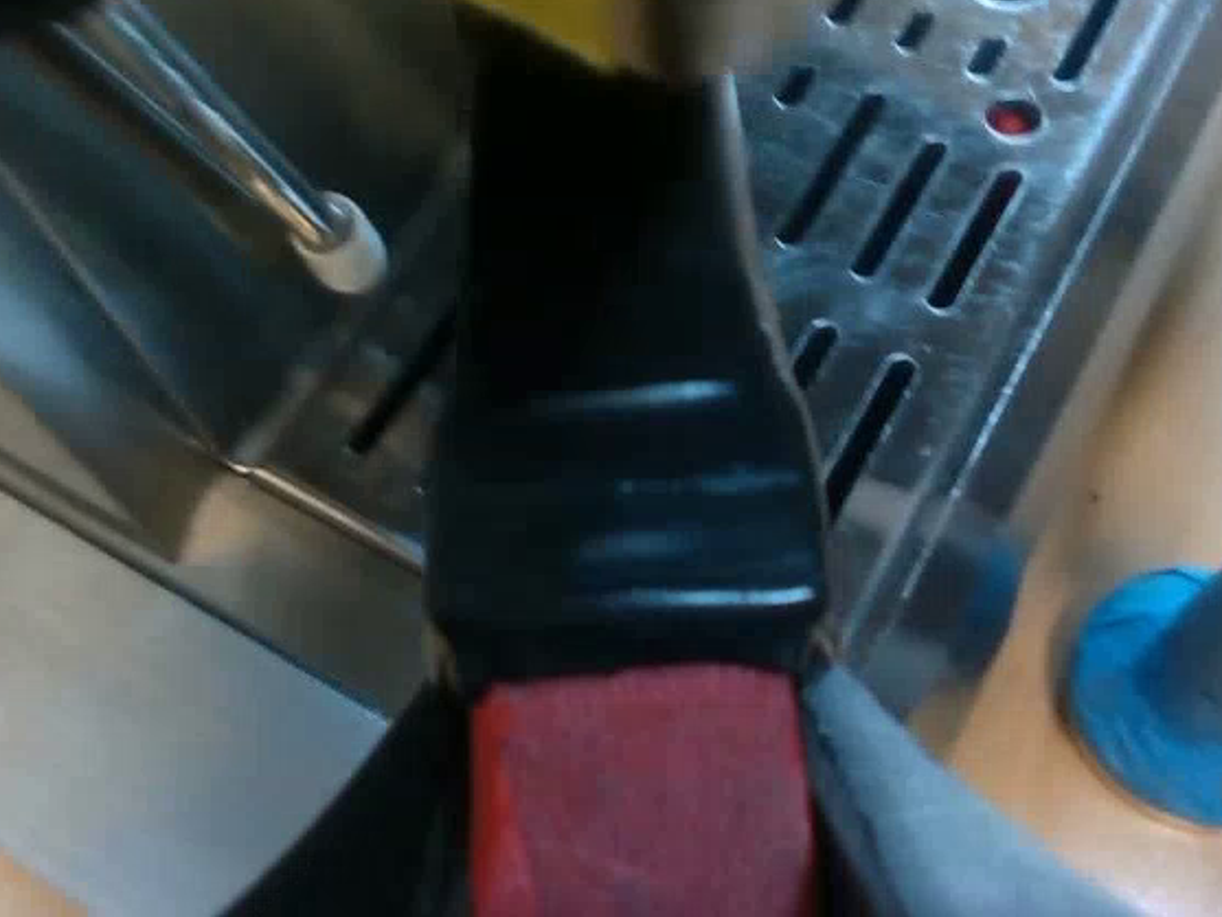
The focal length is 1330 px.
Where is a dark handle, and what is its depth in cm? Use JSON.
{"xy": [617, 369], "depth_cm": 9.2}
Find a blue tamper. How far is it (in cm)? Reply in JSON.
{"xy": [1177, 698], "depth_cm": 24.3}
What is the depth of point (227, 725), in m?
0.232
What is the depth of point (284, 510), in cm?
24.6
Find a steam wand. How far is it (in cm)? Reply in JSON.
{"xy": [211, 139], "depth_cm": 19.5}
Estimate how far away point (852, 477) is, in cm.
23.7
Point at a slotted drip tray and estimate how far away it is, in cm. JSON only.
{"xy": [957, 194], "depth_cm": 26.4}
